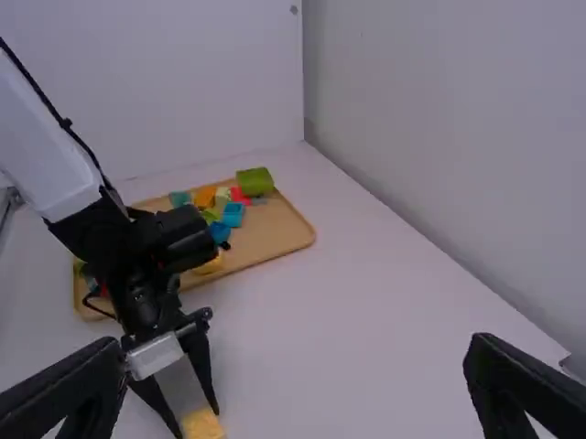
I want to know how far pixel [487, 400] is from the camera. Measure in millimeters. Approx. 84 millimeters.
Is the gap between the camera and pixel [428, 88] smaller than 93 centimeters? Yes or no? Yes.
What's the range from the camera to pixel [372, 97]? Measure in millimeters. Approx. 687 millimeters.
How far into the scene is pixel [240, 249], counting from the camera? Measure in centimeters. Approx. 59.6 centimeters.
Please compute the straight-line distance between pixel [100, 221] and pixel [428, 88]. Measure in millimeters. Approx. 496 millimeters.
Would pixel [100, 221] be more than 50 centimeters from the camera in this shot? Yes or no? No.
